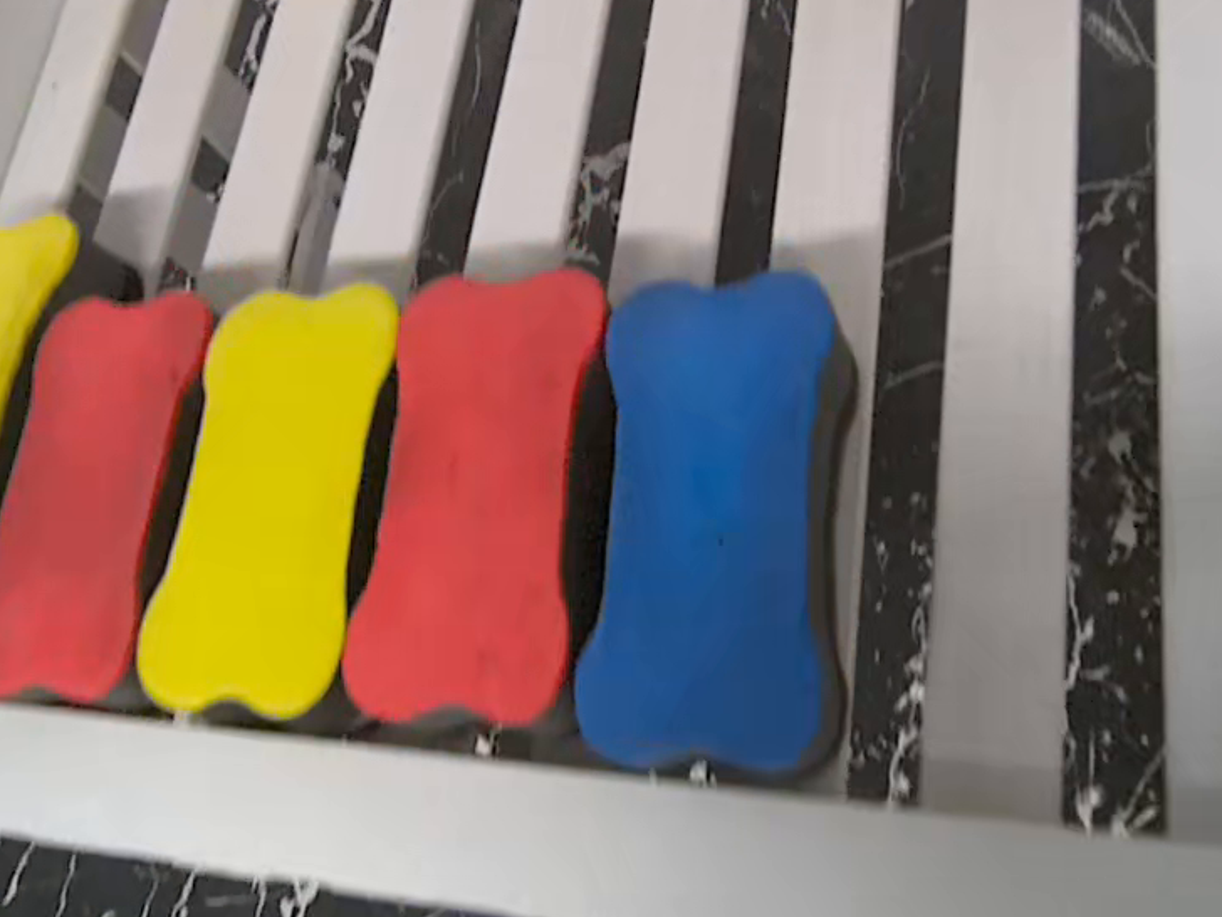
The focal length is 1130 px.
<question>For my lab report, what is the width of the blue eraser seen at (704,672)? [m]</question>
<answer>0.03 m</answer>
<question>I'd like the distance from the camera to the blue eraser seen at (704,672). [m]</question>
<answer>0.16 m</answer>
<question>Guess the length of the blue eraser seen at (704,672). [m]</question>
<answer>0.07 m</answer>
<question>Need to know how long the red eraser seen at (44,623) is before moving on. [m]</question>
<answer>0.07 m</answer>
